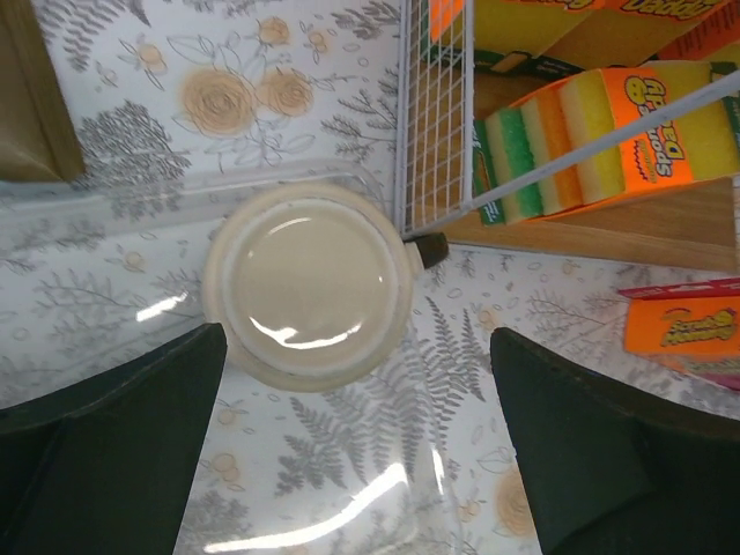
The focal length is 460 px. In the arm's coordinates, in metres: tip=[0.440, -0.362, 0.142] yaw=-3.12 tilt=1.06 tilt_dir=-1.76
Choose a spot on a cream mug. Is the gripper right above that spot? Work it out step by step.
Cream mug: pixel (306, 287)
Spot straight below the gripper: (332, 337)
Offset right in the picture ≈ -0.011 m
Offset up in the picture ≈ 0.019 m
Picture right, in the arm's axes = (cos(yaw), sin(yaw)) = (cos(-3.12), sin(-3.12)) = (-1.000, -0.022)
Picture up, in the arm's axes = (-sin(yaw), cos(yaw)) = (0.022, -1.000)
Move = offset right × picture right + offset up × picture up = -0.011 × (-1.000, -0.022) + 0.019 × (0.022, -1.000) = (0.011, -0.019) m
New position = tip + move = (0.440, -0.362) + (0.011, -0.019) = (0.451, -0.381) m
Distance to move = √(0.011² + (-0.019)²) = 0.022 m
Lined up (within 0.02 m)? 0.022 ≥ 0.02, so no
